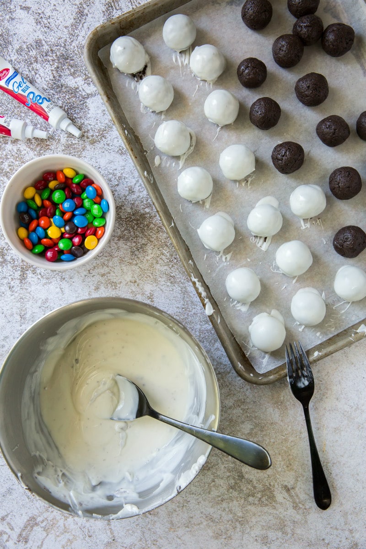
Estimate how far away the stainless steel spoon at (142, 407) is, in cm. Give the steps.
Edges: (118, 388), (271, 466)
Physical span across the view ≈ 15.8 cm
Apparent span = √((271 - 118)² + (466 - 388)²) = 172 px
Focal length ≈ 790 px
Distance = focal length · physical span / apparent span = 790 · 15.8 / 172 = 72.6 cm
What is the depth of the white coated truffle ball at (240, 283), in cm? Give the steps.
Edges: (243, 267), (243, 303)
Physical span across the view ≈ 3.7 cm
Apparent span = 303 - 267 = 36 px
Distance = focal length · physical span / apparent span = 790 · 3.7 / 36 = 81.2 cm
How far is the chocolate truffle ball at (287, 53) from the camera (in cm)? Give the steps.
Edges: (287, 34), (287, 68)
Physical span across the view ≈ 3.5 cm
Apparent span = 68 - 34 = 34 px
Distance = focal length · physical span / apparent span = 790 · 3.5 / 34 = 81.3 cm
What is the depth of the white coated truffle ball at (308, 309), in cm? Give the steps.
Edges: (308, 287), (308, 326)
Physical span across the view ≈ 4.0 cm
Apparent span = 326 - 287 = 39 px
Distance = focal length · physical span / apparent span = 790 · 4.0 / 39 = 81.0 cm
